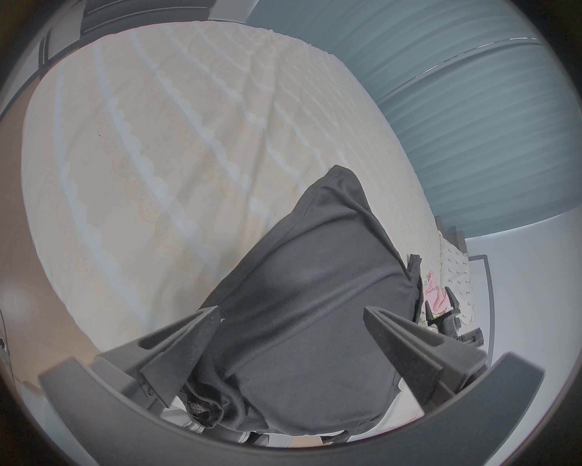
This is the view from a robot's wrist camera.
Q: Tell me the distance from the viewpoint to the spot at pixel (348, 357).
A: About 20.6 cm
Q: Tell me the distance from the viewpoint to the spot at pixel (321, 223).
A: About 21.6 cm
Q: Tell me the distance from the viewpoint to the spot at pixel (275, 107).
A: About 22.1 cm
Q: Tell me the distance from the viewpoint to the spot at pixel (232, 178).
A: About 16.1 cm
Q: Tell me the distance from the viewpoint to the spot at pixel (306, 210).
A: About 20.6 cm
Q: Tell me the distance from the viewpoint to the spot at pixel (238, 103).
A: About 17.9 cm
